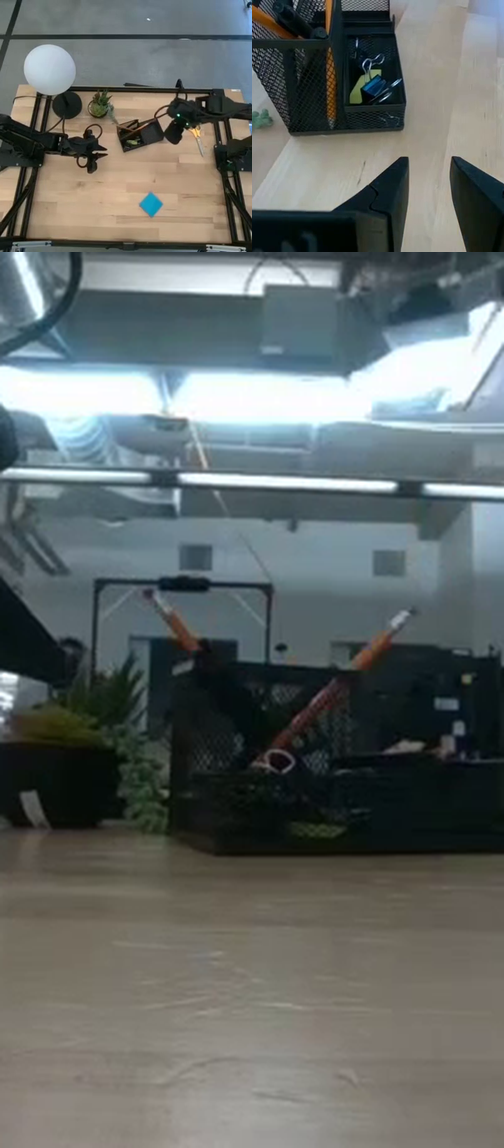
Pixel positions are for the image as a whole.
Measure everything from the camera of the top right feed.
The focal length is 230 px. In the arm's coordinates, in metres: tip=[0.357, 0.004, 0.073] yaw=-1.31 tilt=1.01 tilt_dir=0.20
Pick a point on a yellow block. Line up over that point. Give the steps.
Yellow block: pixel (356, 89)
Going straight down, the gripper lands at: (406, 217)
Offset right in the image ≈ -0.049 m
Offset up in the image ≈ 0.108 m
Image right, in the arm's axes = (cos(yaw), sin(yaw)) = (cos(-1.31), sin(-1.31)) = (0.258, -0.966)
Image up, in the arm's axes = (-sin(yaw), cos(yaw)) = (0.966, 0.258)
Move = offset right × image right + offset up × image up = -0.049 × (0.258, -0.966) + 0.108 × (0.966, 0.258) = (0.092, 0.075) m
Goal = tip + move = (0.357, 0.004) + (0.092, 0.075) = (0.449, 0.079) m
Length of the move = √(0.092² + 0.075²) = 0.119 m
Already lined up (within 0.02 m)? 0.119 ≥ 0.02, so no
